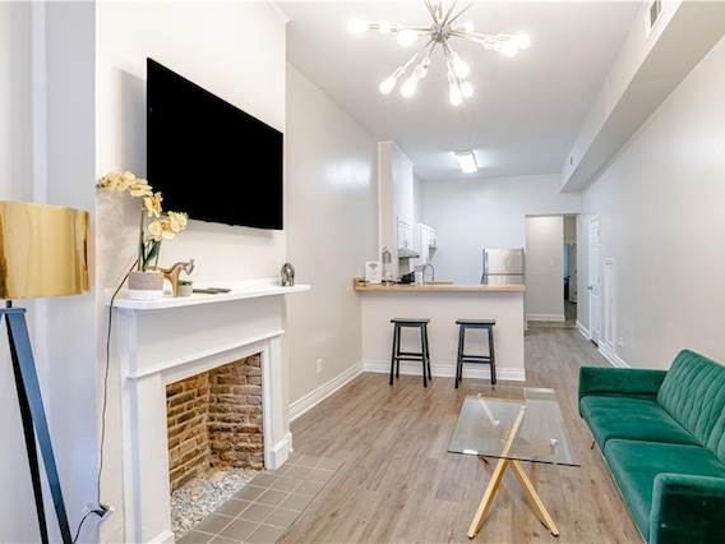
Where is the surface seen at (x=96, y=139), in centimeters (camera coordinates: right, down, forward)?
(-109, -54, 181)

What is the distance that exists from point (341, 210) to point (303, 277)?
1.19m

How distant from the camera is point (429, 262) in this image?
8896 mm

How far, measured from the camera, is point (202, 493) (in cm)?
260

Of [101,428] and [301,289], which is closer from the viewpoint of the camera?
[101,428]

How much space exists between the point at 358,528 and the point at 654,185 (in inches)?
150

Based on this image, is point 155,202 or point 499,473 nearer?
point 155,202

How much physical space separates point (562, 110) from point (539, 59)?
1452mm

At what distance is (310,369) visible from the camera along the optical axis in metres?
4.14

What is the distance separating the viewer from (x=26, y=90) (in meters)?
1.91

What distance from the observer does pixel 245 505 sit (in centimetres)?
246

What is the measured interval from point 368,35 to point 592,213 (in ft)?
17.2

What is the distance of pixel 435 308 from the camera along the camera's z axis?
5.30 metres

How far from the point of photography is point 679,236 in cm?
330

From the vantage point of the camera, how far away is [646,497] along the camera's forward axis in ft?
5.57

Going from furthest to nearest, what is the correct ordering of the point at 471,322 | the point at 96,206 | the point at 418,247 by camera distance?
the point at 418,247, the point at 471,322, the point at 96,206

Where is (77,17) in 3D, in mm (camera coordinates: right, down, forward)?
(-1189, -1063, 1853)

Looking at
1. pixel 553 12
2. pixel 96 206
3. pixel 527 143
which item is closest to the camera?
pixel 96 206

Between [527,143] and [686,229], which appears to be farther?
[527,143]

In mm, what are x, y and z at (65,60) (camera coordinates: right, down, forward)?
(-1252, -893, 1878)

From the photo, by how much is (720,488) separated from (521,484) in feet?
3.44

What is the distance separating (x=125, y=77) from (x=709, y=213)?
3458mm

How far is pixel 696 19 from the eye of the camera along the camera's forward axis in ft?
7.69
